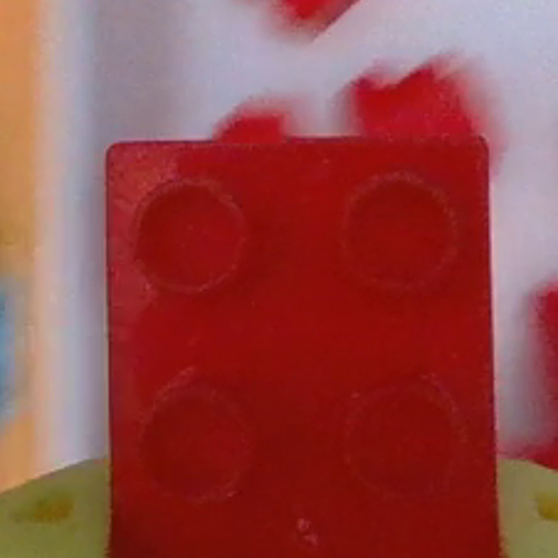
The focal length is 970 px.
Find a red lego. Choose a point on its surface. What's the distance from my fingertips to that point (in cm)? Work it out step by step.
Where the fingertips would meet: pixel (309, 512), depth ~ 9.3 cm
Red lego: pixel (304, 527), depth ~ 7.0 cm
Ahead = object depth - fingertip depth = 7.0 - 9.3 = -2.3 cm
Right of the fingertips ~ -0.1 cm
Down from the fingertips ~ -0.7 cm
Straight-line distance = sqrt(ahead**2 + right**2 + down**2) = sqrt((-2.3)**2 + (-0.1)**2 + (-0.7)**2) = 2.4 cm
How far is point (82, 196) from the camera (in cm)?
19.1
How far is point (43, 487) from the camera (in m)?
0.084
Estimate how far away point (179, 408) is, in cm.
7.1
